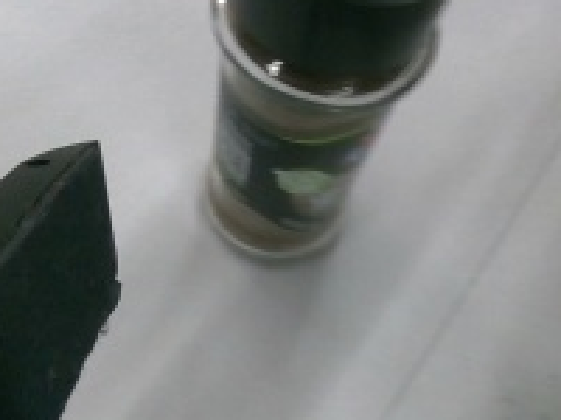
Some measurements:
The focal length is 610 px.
Give me the range from the camera to the jar at (x=312, y=85).
10.5 cm

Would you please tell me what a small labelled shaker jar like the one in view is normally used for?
It is normally used for storing and dispensing spices or seasonings.

What's the depth of the surface at (x=520, y=362) in this frame?
16.9 cm

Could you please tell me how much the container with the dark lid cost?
I'm sorry, but the photo can't show what the container cost.

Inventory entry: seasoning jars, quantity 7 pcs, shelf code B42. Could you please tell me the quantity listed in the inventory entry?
7 pcs

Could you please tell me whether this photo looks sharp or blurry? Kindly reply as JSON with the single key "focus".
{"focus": "blurry"}

